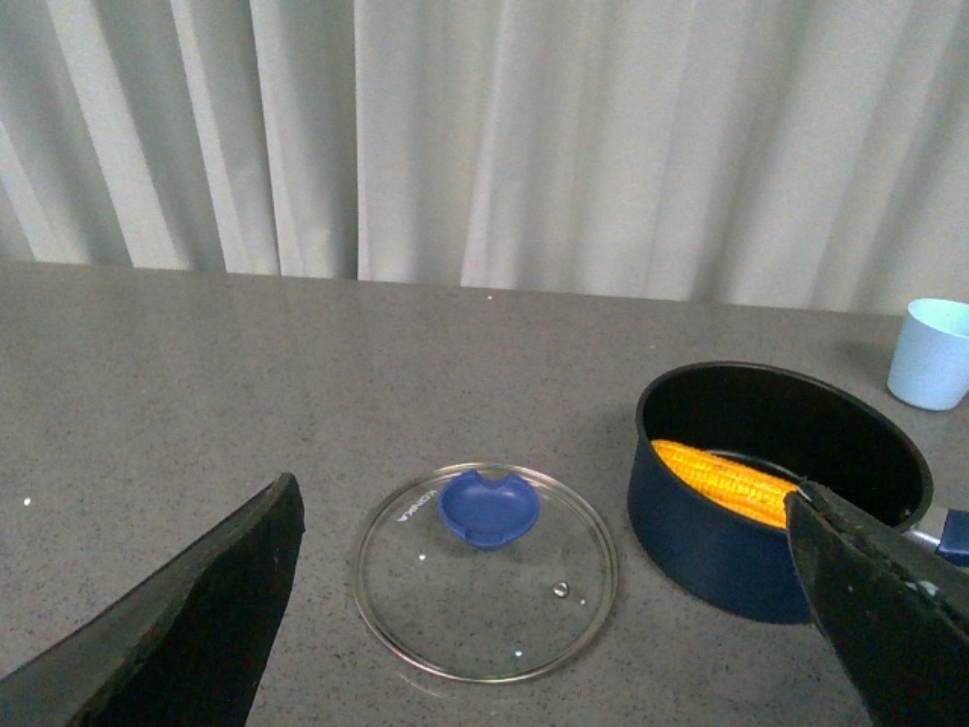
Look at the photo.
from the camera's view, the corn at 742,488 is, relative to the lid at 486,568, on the right.
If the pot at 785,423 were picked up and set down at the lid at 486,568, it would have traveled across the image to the left.
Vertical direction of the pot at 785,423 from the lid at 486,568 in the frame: up
